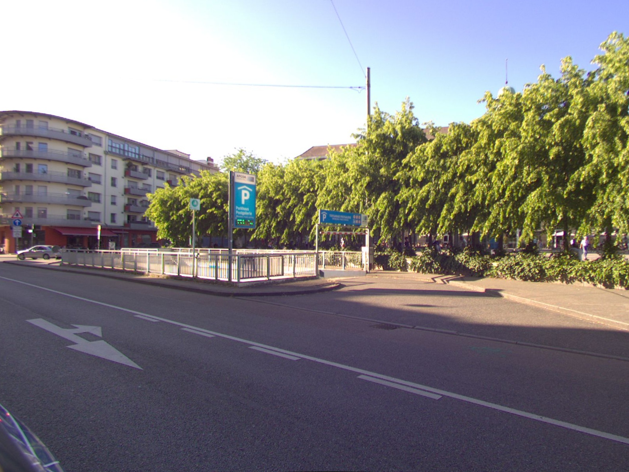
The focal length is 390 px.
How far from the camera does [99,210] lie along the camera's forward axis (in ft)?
200

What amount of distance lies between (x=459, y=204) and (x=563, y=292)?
544cm

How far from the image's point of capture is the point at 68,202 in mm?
54892

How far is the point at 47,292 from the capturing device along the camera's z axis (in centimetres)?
1291

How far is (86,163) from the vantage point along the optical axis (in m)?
57.4

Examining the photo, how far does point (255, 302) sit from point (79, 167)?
5739 cm

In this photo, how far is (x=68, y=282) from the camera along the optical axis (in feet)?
55.2

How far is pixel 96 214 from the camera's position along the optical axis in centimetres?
6076

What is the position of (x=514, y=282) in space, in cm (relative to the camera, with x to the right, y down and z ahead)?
(721, 163, 1386)

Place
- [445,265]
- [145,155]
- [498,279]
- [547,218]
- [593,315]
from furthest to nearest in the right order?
1. [145,155]
2. [445,265]
3. [498,279]
4. [547,218]
5. [593,315]

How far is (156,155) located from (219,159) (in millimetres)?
26116

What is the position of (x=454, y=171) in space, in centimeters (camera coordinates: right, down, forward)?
(579, -257, 1591)

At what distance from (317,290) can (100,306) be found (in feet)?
19.9

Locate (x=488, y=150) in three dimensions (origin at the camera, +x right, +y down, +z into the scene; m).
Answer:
(6.77, -3.20, 14.91)

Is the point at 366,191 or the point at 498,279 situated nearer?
the point at 498,279

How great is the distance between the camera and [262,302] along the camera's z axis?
1107cm

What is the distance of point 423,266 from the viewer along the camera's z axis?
18017mm

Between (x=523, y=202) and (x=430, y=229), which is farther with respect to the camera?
(x=430, y=229)

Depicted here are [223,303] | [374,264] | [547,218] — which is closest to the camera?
[223,303]

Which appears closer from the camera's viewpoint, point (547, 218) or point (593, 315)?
point (593, 315)

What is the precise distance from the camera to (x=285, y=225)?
29.0 metres

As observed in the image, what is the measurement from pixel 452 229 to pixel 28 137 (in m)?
56.8

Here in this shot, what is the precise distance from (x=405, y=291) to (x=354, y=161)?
11637 mm
